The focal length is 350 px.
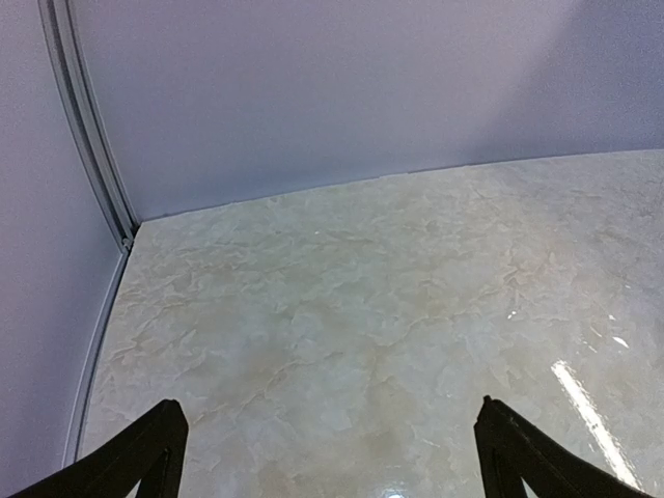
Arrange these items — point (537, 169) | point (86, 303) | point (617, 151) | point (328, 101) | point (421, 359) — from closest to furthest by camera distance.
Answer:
point (421, 359) → point (86, 303) → point (328, 101) → point (537, 169) → point (617, 151)

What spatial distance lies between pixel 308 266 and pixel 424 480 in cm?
21.3

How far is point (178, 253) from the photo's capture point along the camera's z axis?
36.1 cm

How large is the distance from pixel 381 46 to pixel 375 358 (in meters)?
0.351

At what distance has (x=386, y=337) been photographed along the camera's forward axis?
25.8 centimetres

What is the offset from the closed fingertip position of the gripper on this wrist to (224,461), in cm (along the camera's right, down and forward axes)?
(-6.6, 8.3, 9.4)

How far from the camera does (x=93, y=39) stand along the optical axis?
0.982 ft

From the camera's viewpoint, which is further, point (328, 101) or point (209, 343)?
point (328, 101)

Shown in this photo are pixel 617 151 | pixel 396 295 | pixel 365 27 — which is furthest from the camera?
pixel 617 151

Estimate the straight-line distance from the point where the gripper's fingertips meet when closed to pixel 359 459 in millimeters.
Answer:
122

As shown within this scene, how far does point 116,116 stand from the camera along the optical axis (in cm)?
36.2

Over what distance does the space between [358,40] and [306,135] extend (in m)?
0.136

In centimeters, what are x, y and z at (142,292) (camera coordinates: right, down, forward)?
(-18.5, 4.7, 31.5)

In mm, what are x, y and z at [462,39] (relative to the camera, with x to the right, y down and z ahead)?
(174, -267, 387)

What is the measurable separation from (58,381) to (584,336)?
1.482 ft

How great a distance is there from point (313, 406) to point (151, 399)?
0.121 m

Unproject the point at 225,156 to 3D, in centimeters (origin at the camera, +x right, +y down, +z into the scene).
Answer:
(-13.2, -11.2, 42.8)

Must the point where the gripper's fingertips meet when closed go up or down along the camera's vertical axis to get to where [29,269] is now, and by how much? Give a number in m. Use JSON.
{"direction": "up", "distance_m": 0.031}

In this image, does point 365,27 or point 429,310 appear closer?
point 429,310

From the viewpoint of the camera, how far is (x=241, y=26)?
337 mm

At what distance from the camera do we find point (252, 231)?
38.3cm

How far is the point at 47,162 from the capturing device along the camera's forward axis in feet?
0.908

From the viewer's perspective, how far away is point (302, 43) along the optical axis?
363 mm

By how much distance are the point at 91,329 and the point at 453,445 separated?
0.351 metres

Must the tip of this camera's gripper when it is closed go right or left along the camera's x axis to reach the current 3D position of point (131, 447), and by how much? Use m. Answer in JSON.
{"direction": "left", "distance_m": 0.047}

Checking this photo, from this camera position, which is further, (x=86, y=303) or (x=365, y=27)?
(x=365, y=27)

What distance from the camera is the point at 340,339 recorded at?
260 mm
